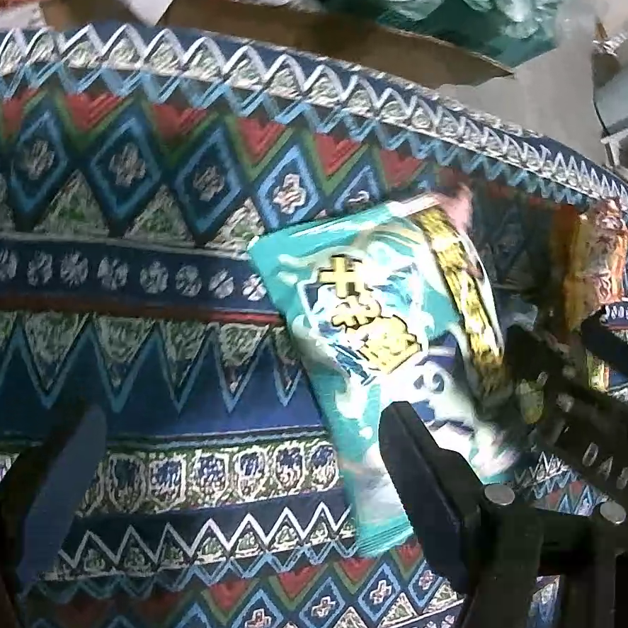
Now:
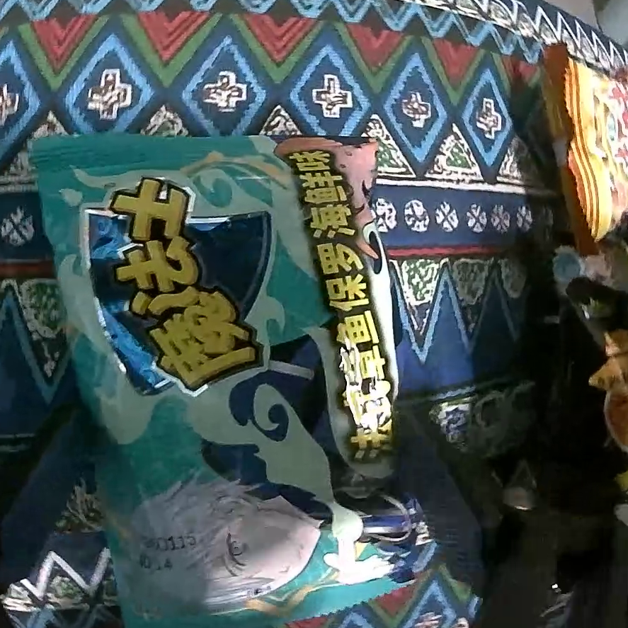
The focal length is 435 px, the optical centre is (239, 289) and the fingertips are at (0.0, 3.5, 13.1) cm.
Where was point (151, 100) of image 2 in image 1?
[316, 204]
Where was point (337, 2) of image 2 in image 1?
[437, 149]
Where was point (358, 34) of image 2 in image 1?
[445, 173]
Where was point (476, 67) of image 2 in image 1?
[508, 202]
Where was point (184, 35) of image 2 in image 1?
[342, 158]
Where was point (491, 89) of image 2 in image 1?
[514, 217]
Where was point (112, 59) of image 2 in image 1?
[294, 165]
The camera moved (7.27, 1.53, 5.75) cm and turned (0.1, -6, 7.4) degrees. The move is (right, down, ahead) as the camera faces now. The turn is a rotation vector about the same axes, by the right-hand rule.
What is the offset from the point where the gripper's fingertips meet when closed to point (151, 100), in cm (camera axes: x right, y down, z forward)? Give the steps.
Same point in image 1: (316, 204)
Lens distortion: large, but it has little effect on this depth
With the camera's turn undone = (316, 204) rotated by (-0.1, 6, -7.4) degrees = (352, 190)
Shift in x = 352 − 151 = 201 px
Pixels from centre = 352 − 239 = 113 px
Depth = (focal length × move right − pixels from centre × move ahead) ÷ shift = (435 × 7.27 − 113 × 5.75) ÷ 201 = (3162.45 − 649.75) ÷ 201 = 2512.7 ÷ 201 = 12.5 cm
Right of the camera ≈ -2.8 cm
Down from the camera ≈ -5.9 cm
Offset = (right, down, depth) − fingertips = (-2.8, -5.9, 12.5) − (0.0, 3.5, 13.1) = (-2.8, -9.4, -0.6) cm
Between the fingers? no
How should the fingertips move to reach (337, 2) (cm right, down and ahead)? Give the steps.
Same point in image 1: (437, 149)
Lens distortion: too large to triangulate
Depth ≈ 12.0 cm
Right of the camera ≈ 3.3 cm
Down from the camera ≈ -9.6 cm
Offset = (right, down, depth) − fingertips = (3.3, -9.6, 12.0) − (0.0, 3.5, 13.1) = (3.3, -13.1, -1.1) cm
Between the fingers? no
